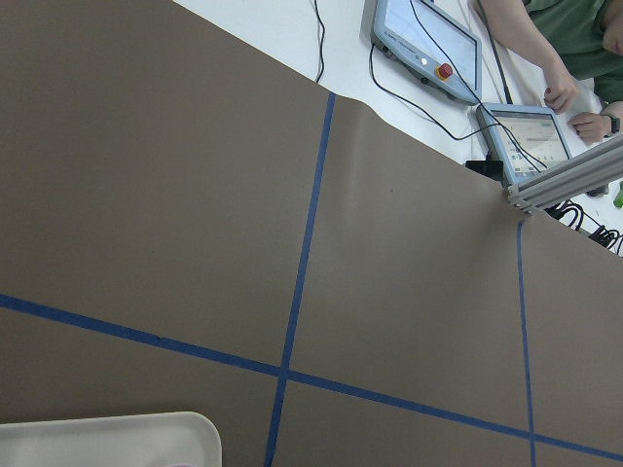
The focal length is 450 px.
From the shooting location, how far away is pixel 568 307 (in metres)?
0.783

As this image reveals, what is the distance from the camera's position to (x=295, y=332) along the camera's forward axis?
49.6cm

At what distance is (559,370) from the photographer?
713 mm

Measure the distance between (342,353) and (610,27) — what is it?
1261mm

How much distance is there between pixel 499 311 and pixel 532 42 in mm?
803

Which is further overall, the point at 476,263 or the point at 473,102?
the point at 473,102

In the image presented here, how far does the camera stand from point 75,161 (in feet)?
1.422

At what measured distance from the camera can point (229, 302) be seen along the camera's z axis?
46.7cm

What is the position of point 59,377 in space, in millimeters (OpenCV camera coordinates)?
(-207, 117, 371)

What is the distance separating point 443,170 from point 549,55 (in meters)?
0.668

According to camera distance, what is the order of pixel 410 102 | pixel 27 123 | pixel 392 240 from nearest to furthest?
1. pixel 27 123
2. pixel 392 240
3. pixel 410 102

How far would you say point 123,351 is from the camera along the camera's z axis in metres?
0.401

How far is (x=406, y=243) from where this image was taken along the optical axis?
2.063ft

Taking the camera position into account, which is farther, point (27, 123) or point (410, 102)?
point (410, 102)

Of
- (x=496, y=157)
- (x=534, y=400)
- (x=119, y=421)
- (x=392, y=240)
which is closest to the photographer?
(x=119, y=421)

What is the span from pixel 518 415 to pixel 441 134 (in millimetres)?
550

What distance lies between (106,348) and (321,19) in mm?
711

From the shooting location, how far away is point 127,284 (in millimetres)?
422

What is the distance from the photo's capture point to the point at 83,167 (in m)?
0.435

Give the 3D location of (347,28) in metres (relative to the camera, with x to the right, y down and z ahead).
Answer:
(0.068, -0.406, 0.886)

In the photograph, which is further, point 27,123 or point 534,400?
point 534,400

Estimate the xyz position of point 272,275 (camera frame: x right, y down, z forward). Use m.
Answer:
(-0.044, 0.044, 0.504)

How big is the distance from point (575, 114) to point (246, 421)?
1303mm
